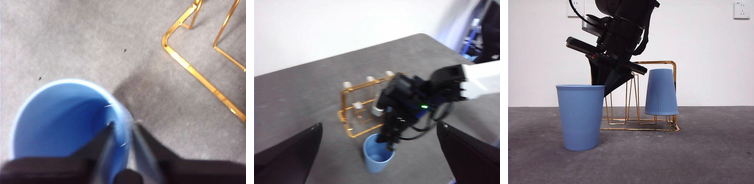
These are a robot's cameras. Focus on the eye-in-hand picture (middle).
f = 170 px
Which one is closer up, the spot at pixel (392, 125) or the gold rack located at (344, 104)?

spot at pixel (392, 125)

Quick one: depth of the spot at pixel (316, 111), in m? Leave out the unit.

0.661

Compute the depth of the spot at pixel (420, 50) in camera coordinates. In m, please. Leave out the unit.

1.034

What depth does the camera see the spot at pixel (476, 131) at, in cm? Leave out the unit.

66.1

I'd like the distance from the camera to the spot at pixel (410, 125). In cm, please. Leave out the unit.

42.3

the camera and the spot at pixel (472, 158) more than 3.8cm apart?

yes

